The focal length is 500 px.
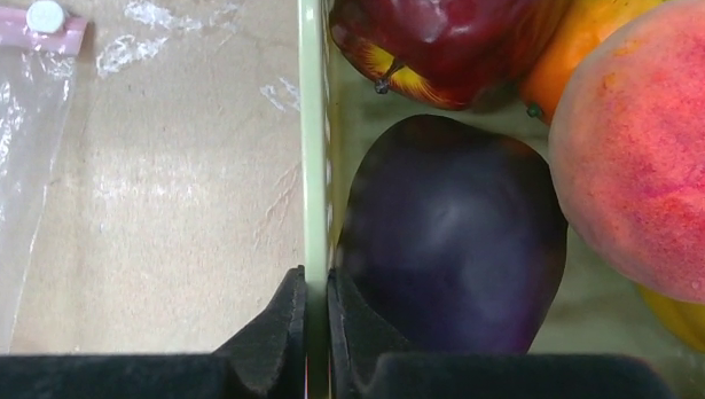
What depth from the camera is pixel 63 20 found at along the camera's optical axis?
203 millimetres

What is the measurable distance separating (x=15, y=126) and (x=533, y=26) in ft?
0.70

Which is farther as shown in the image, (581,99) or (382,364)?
(581,99)

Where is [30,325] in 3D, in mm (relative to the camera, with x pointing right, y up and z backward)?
(-147, -57, -217)

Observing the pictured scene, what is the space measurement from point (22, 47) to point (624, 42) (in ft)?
0.75

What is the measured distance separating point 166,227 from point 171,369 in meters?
0.20

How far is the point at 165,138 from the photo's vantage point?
0.702 feet

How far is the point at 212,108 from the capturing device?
0.21 meters

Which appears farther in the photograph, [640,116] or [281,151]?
[281,151]

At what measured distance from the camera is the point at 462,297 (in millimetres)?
146

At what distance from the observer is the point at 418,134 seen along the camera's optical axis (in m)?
0.17

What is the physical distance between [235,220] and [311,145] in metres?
0.10

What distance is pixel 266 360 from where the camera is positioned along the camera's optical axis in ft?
0.26

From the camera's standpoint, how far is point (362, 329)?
95 mm

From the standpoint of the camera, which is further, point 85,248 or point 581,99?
point 85,248

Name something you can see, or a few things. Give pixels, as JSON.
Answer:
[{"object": "mesh basket", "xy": [311, 88]}]

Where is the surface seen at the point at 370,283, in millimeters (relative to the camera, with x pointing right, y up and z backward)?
(5, -26, -155)

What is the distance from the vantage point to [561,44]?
0.545ft
